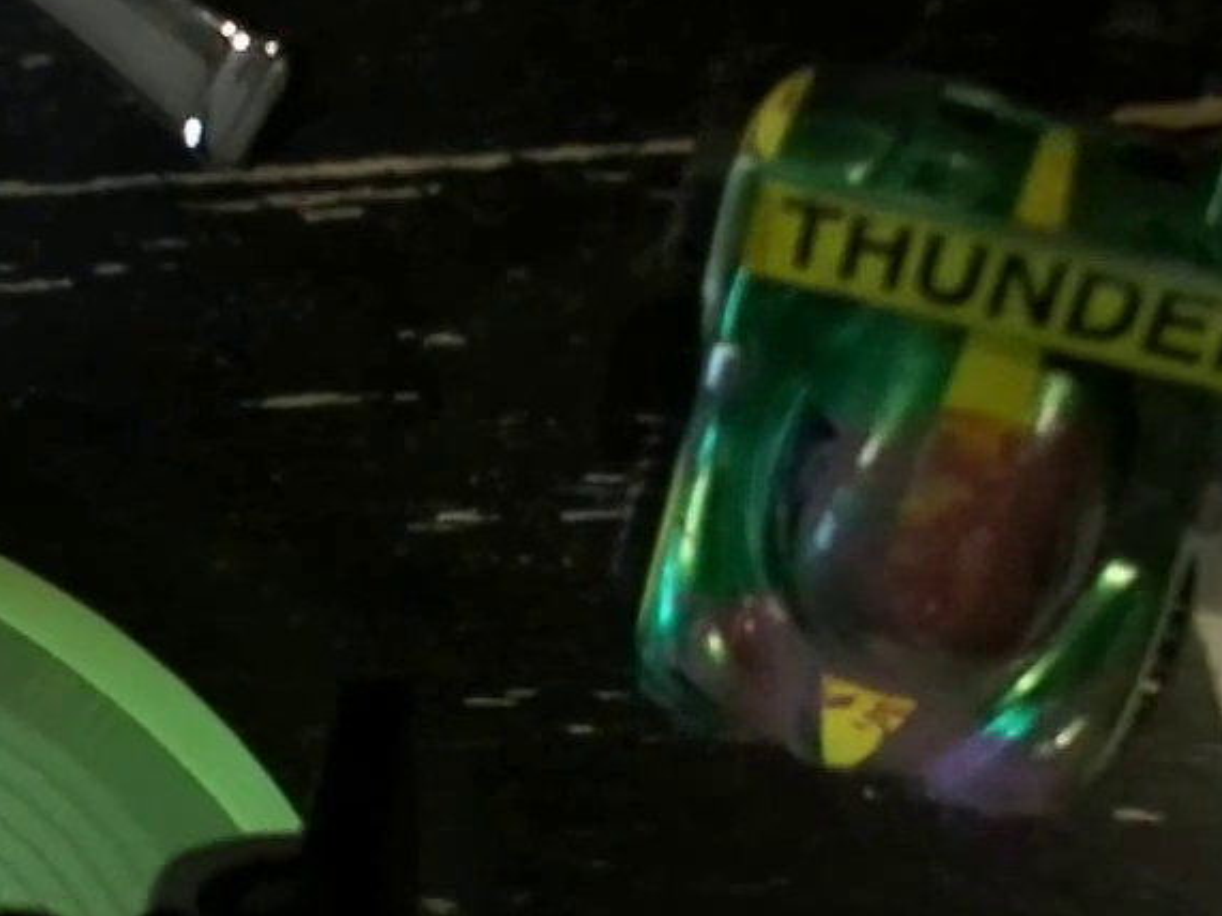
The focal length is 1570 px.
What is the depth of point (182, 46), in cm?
18.2
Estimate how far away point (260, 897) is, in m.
0.115
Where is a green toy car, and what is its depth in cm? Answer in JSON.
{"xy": [1030, 317], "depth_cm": 12.9}
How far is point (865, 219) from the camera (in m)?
0.129
